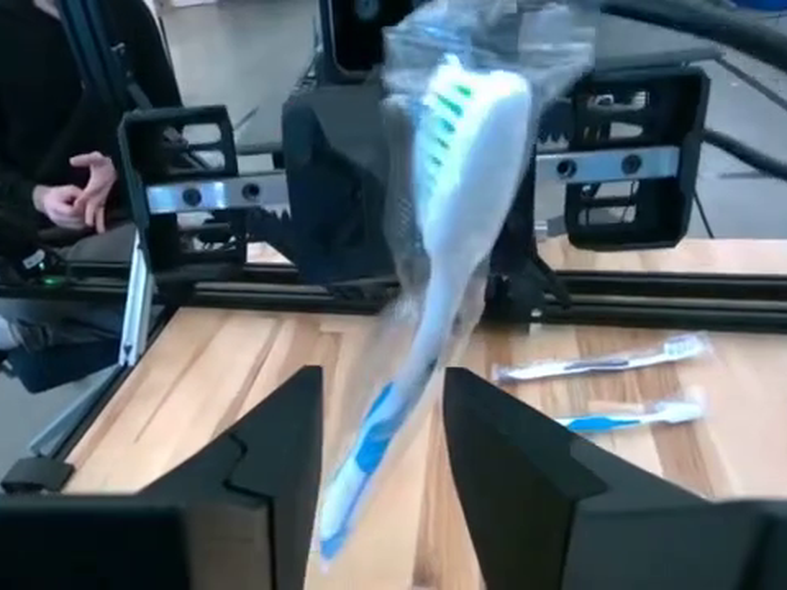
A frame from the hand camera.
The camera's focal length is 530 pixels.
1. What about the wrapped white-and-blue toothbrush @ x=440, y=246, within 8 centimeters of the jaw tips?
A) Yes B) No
A
